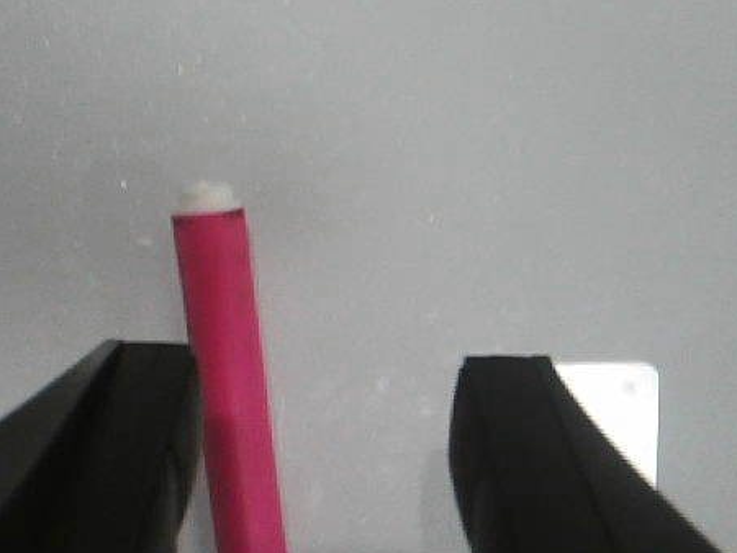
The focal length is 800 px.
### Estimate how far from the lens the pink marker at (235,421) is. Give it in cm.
Roughly 17.4 cm from the viewpoint.

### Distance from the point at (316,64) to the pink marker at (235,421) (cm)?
Around 8.2 cm.

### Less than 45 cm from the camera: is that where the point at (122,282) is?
yes

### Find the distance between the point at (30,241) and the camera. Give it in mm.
178 mm or so.

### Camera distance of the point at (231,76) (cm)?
Roughly 18.0 cm.

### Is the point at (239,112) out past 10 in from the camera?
no

